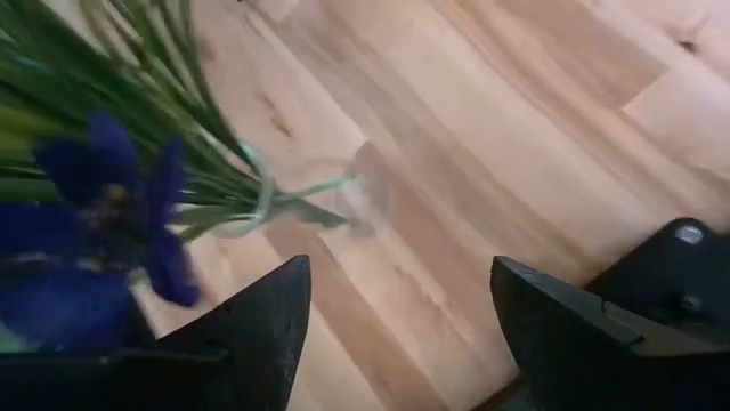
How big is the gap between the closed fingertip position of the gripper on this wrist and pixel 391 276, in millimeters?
182

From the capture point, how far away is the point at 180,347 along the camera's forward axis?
5.7cm

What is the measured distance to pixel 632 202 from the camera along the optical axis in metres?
0.22

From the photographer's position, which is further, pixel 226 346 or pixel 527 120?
pixel 527 120

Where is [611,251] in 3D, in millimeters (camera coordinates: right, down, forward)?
(149, 29, 227)

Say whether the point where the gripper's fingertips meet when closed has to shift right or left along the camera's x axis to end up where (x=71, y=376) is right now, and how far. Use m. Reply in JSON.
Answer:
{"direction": "left", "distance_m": 0.039}

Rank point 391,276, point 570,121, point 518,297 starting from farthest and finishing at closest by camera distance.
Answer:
point 391,276, point 570,121, point 518,297

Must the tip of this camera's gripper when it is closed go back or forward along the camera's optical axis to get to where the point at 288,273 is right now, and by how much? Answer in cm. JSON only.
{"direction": "back", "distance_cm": 2.0}

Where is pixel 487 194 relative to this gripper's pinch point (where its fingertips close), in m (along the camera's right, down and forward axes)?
(0.070, -0.026, 0.150)

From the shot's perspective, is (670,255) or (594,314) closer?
(594,314)

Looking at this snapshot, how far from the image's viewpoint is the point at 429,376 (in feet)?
0.90

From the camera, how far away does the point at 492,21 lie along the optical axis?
0.26 metres

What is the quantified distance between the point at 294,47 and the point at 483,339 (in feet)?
0.94

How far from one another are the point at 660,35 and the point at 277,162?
0.29 meters

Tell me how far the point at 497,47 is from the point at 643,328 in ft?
0.78

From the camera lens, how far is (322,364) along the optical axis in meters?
0.31

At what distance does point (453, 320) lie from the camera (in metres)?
0.27

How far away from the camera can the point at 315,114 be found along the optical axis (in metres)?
0.32

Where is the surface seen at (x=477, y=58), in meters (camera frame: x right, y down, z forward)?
(0.075, -0.104, 0.262)

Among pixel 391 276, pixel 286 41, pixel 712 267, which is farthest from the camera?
pixel 286 41

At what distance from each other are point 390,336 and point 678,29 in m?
0.27

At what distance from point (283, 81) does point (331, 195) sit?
11.5 centimetres

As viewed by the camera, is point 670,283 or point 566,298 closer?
point 566,298

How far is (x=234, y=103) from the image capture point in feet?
1.16

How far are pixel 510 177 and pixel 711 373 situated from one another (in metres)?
0.22

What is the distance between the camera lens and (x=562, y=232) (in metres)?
0.24

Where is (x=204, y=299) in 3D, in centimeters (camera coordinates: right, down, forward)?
(-16.8, 9.5, 36.7)
